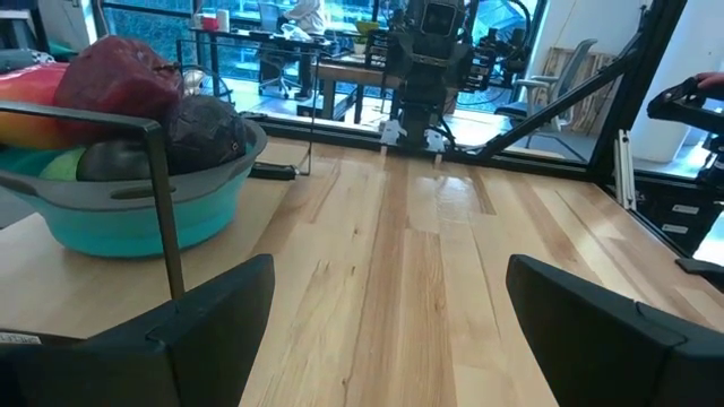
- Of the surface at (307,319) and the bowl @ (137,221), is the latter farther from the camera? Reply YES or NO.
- NO
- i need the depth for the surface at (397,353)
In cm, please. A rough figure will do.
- Maybe 29 cm.
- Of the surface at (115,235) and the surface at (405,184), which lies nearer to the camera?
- Pretty sure it's the surface at (115,235).
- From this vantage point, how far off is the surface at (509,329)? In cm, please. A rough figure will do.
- That's 32 cm.
